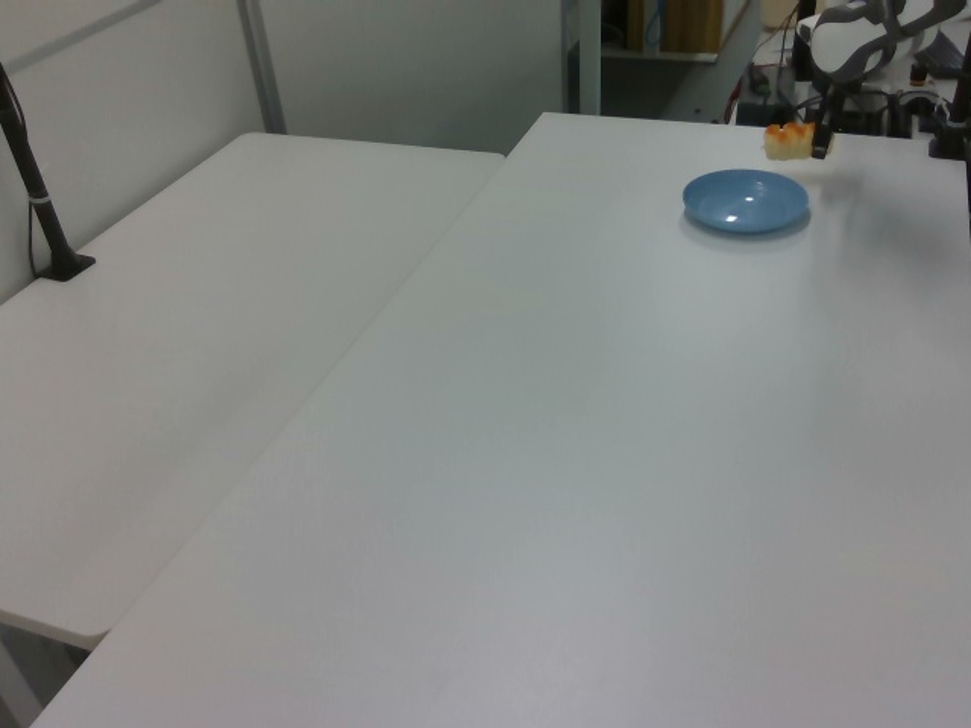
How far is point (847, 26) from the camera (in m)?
1.230
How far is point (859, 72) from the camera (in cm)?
126.8
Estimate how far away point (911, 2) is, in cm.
113.5
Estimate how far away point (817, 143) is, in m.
1.506
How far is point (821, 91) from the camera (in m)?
1.456
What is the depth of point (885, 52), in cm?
125.7
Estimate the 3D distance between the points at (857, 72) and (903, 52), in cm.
7.4
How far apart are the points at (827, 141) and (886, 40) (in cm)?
31.1
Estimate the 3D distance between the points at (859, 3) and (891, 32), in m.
0.107
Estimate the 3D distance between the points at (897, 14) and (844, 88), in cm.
28.1
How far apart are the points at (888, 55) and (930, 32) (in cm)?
7.0
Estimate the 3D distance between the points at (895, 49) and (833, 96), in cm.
18.6
